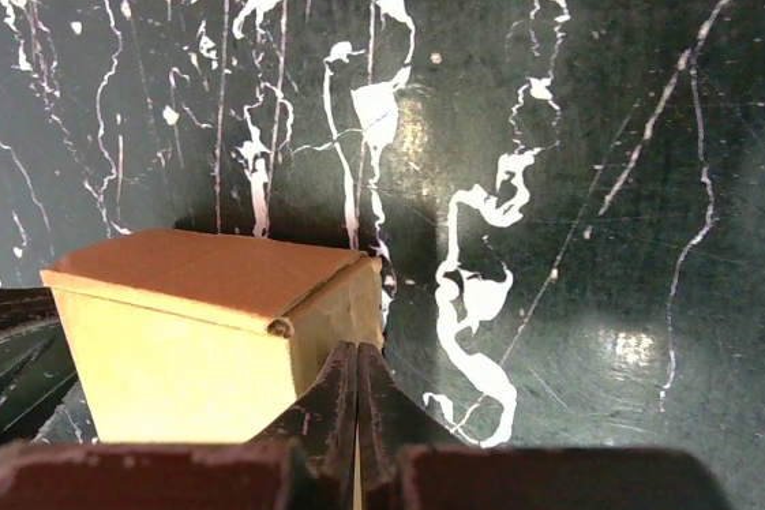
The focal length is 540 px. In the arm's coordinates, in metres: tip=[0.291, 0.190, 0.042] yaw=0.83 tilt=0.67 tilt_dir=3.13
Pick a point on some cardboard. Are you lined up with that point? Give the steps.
Cardboard: at (201, 333)
Going straight down, the gripper lands at: (405, 314)
Gap right in the picture ≈ -0.036 m
Gap up in the picture ≈ 0.009 m, ignoring height (the point only appears below the landing spot because of the viewpoint)
Picture right, in the arm's axes = (cos(yaw), sin(yaw)) = (cos(0.83), sin(0.83)) = (0.675, 0.738)
Picture up, in the arm's axes = (-sin(yaw), cos(yaw)) = (-0.738, 0.675)
Move = gap right · picture right + gap up · picture up = -0.036 · (0.675, 0.738) + 0.009 · (-0.738, 0.675) = (-0.031, -0.020) m
Target = tip + move = (0.291, 0.190) + (-0.031, -0.020) = (0.260, 0.170) m
Distance to move = √((-0.031)² + (-0.020)²) = 0.037 m
Lined up (within 0.02 m)? 0.037 ≥ 0.02, so no
